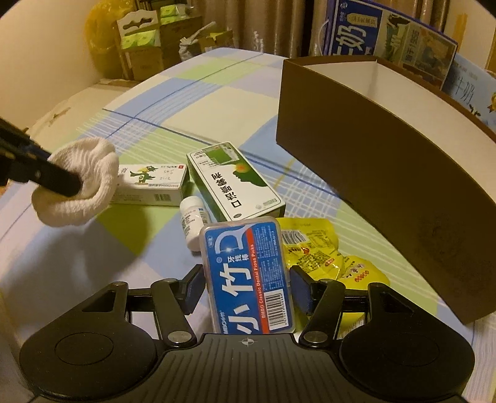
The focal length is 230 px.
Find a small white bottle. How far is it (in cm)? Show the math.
Position in the image: (192, 220)
Endpoints: (182, 229), (210, 221)
Size in the image = sqrt((210 - 182)**2 + (229 - 221)**2) = 29 px
Physical size ~ 2.6 cm
Depth = focal length * physical size / size in the image = 230 * 2.6 / 29 = 20.6 cm
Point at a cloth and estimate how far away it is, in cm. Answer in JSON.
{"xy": [87, 186], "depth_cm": 14.5}
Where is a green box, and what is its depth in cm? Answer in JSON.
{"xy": [236, 183], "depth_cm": 22.1}
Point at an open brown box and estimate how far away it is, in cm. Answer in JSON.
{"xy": [387, 186], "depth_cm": 18.7}
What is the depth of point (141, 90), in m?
0.424
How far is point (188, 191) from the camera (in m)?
0.252
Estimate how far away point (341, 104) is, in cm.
18.3
